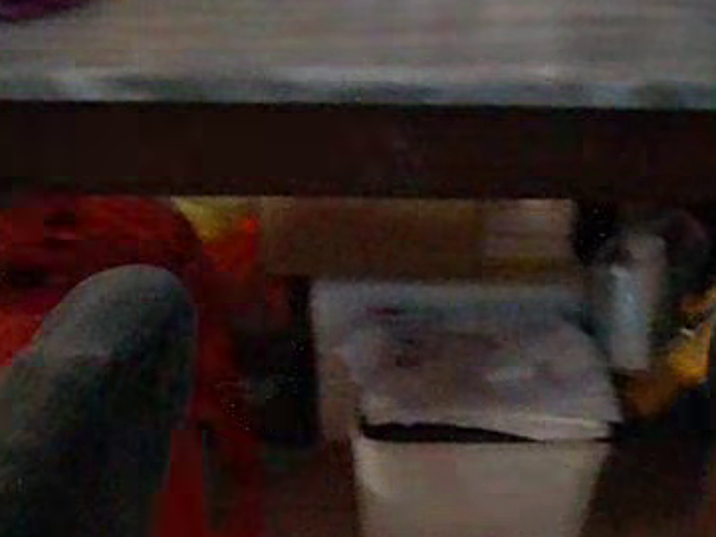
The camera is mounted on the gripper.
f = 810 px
<question>Which sits closer to the camera, point 699,82 or point 689,234, in this frame?</question>
<answer>Going with point 699,82.</answer>
<question>What's the as-the-crow-flies distance from point 603,298 to point 391,48? Roughly is fine.</question>
<answer>That's roughly 61 cm.</answer>
<question>What's the camera depth reading for point 477,274? Roughly is fine.</question>
<answer>The depth is 111 cm.</answer>
